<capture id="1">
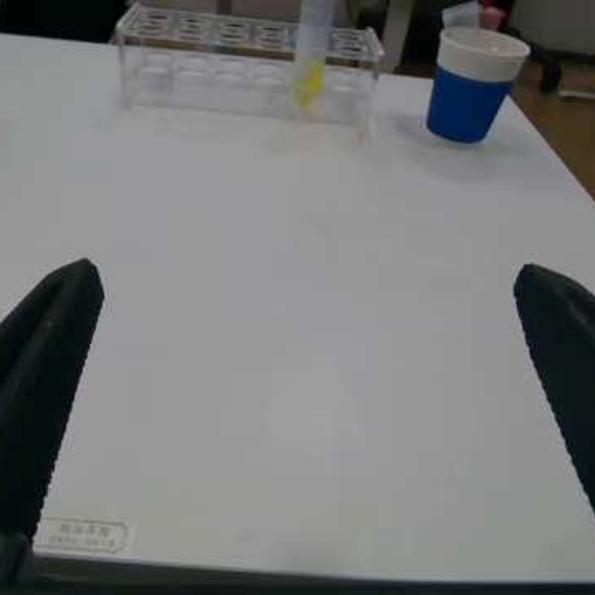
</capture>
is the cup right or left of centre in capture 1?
right
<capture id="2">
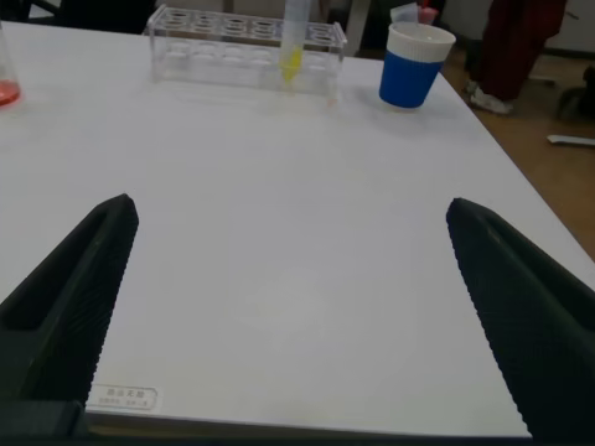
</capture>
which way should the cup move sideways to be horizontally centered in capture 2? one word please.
left
